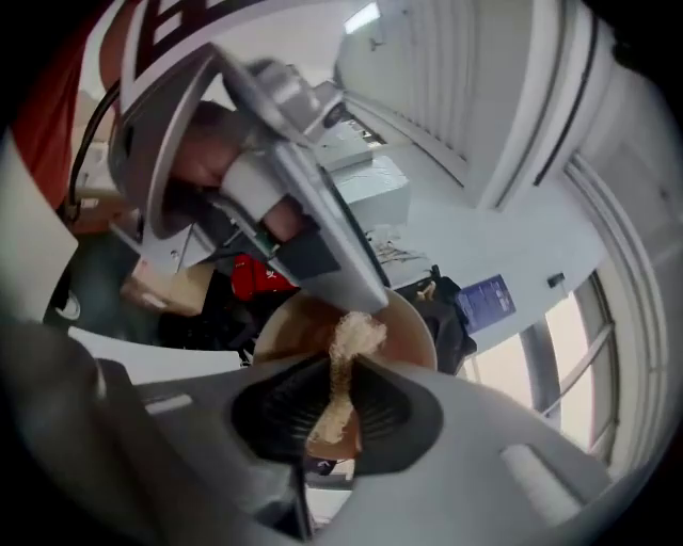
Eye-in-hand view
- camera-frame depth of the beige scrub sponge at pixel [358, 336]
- The camera depth at the beige scrub sponge at pixel [358, 336] is 8.3 cm.
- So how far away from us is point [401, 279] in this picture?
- Point [401, 279] has a depth from the camera of 76.1 cm.
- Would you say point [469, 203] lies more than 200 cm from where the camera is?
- no
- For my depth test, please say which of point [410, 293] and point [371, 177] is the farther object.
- In terms of distance to the camera, between point [410, 293] and point [371, 177] the larger belongs to point [371, 177].
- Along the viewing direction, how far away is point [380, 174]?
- From where the picture was taken, point [380, 174] is about 104.1 cm away.
